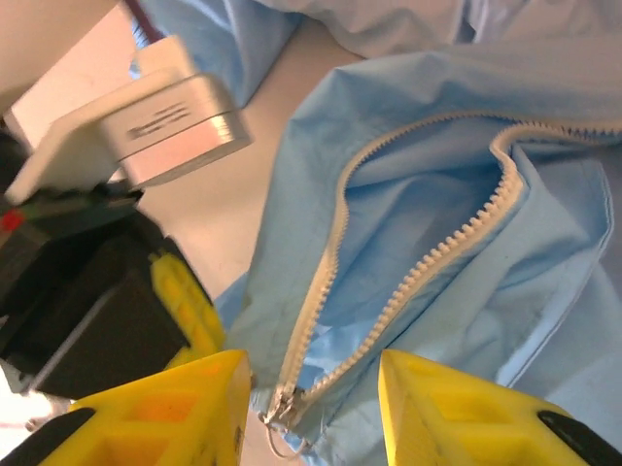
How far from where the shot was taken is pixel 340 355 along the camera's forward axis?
0.758ft

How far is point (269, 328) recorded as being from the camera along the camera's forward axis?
15.3 centimetres

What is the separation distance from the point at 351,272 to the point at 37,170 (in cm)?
17.3

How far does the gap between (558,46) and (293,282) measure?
0.656ft

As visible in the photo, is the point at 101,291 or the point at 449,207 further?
the point at 449,207

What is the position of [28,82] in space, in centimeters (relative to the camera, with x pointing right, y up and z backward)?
(-37.1, 20.0, -50.0)

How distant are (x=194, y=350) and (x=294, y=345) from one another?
0.038 m

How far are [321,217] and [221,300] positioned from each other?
0.493 feet

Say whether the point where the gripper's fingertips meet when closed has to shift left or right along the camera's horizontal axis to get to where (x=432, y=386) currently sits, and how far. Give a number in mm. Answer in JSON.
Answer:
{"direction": "right", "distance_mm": 22}

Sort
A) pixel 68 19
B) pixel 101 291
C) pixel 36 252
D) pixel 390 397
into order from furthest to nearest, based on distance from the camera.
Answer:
pixel 68 19, pixel 101 291, pixel 36 252, pixel 390 397

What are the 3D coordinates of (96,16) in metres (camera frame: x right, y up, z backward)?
(-0.274, 0.279, -0.488)

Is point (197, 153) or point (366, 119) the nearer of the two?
point (197, 153)

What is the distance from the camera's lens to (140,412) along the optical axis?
0.069 metres

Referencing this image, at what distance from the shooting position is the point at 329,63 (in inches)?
13.42

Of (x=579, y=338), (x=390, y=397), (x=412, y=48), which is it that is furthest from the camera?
(x=412, y=48)

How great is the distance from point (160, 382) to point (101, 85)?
467 mm

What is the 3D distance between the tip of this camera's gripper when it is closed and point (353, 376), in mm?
75

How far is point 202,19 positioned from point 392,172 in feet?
0.866

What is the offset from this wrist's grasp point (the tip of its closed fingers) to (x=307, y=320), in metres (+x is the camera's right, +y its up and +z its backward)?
(-0.002, -0.001, -0.056)

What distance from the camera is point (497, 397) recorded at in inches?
2.68

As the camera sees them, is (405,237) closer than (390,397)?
No

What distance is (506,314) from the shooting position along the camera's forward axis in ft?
0.496

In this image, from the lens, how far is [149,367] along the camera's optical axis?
13.5cm

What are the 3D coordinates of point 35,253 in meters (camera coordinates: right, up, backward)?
(-0.075, -0.006, -0.104)

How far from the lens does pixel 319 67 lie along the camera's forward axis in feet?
1.126

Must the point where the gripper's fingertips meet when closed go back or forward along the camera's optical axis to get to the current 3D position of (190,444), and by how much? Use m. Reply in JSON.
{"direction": "back", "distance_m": 0.038}

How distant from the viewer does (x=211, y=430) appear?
0.063 metres
